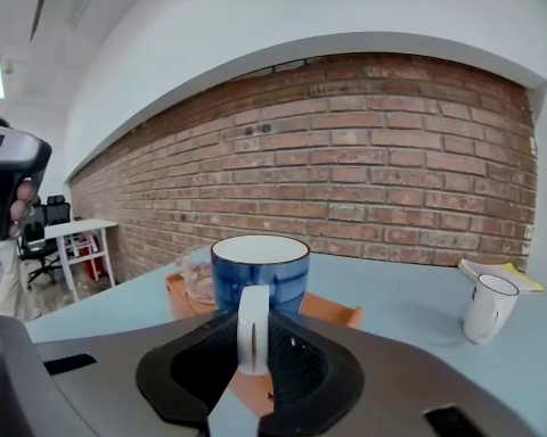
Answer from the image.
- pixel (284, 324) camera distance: 83 mm
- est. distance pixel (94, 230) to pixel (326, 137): 1863 mm
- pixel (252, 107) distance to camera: 594 mm
